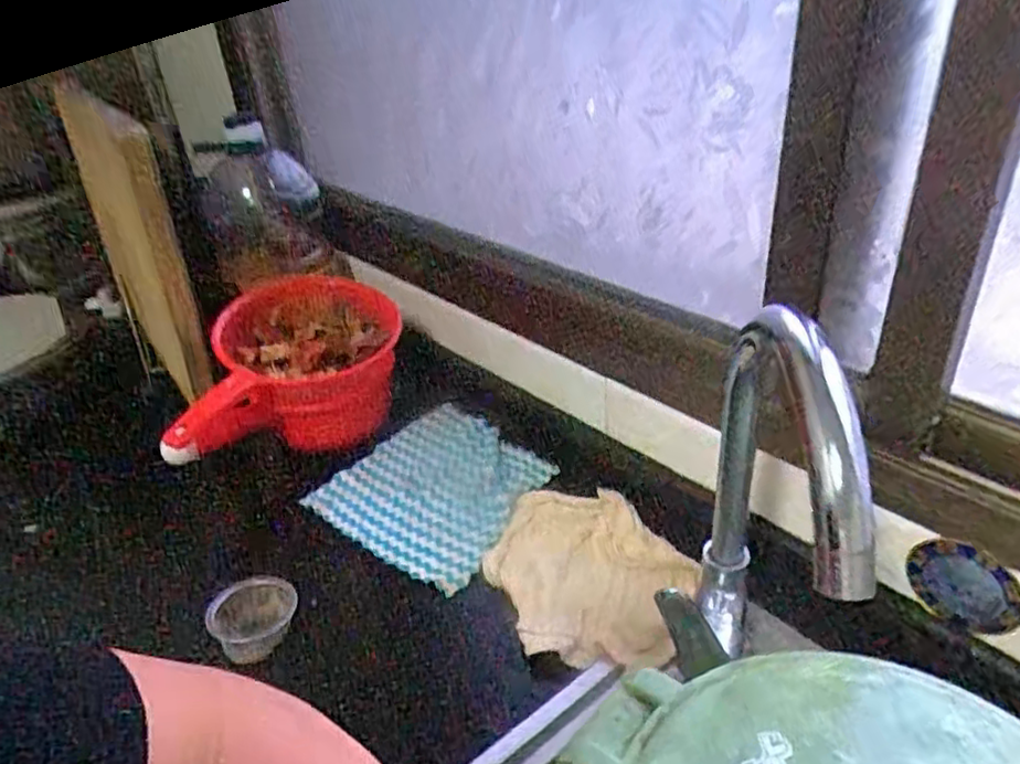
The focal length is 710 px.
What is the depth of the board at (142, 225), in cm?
84.1
